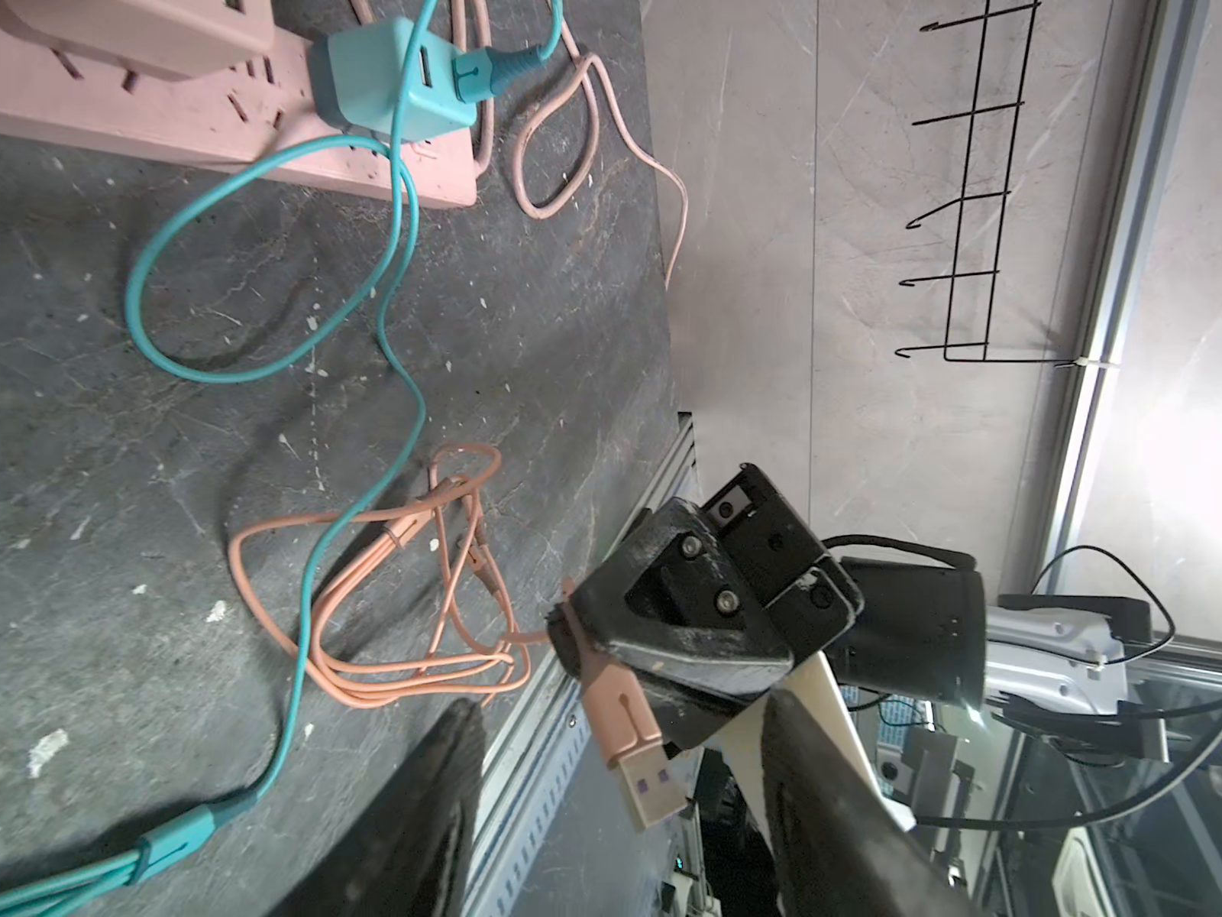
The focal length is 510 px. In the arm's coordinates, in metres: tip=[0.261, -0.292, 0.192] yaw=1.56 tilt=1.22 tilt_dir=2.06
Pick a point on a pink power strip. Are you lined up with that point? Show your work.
Pink power strip: at (234, 128)
Where the gripper would land, going straight down: (110, 606)
Error right in the image ≈ 0.017 m
Error up in the image ≈ 0.146 m
Image right, in the arm's axes = (cos(yaw), sin(yaw)) = (cos(1.56), sin(1.56)) = (0.011, 1.000)
Image up, in the arm's axes = (-sin(yaw), cos(yaw)) = (-1.000, 0.011)
Move = error right · image right + error up · image up = 0.017 · (0.011, 1.000) + 0.146 · (-1.000, 0.011) = (-0.146, 0.019) m
Goal = tip + move = (0.261, -0.292) + (-0.146, 0.019) = (0.115, -0.273) m
Length of the move = √((-0.146)² + 0.019²) = 0.147 m
Lined up (within 0.02 m)? 0.147 ≥ 0.02, so no
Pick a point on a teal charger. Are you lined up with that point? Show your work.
Teal charger: at (357, 62)
Where the gripper would land, going straight down: (110, 606)
Error right in the image ≈ 0.041 m
Error up in the image ≈ 0.173 m
Image right, in the arm's axes = (cos(yaw), sin(yaw)) = (cos(1.56), sin(1.56)) = (0.011, 1.000)
Image up, in the arm's axes = (-sin(yaw), cos(yaw)) = (-1.000, 0.011)
Move = error right · image right + error up · image up = 0.041 · (0.011, 1.000) + 0.173 · (-1.000, 0.011) = (-0.173, 0.043) m
Goal = tip + move = (0.261, -0.292) + (-0.173, 0.043) = (0.088, -0.249) m
Length of the move = √((-0.173)² + 0.043²) = 0.178 m
Lined up (within 0.02 m)? 0.178 ≥ 0.02, so no
